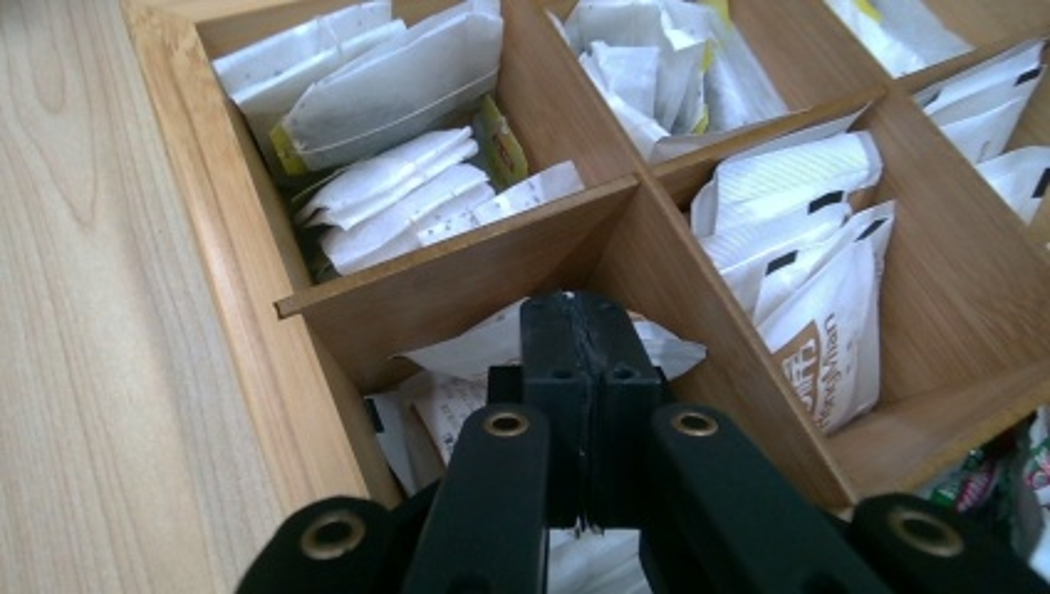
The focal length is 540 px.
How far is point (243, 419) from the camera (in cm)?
15.1
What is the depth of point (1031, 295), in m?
0.11
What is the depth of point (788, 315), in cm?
11.5
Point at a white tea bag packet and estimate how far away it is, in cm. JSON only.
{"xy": [360, 115], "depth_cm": 12.5}
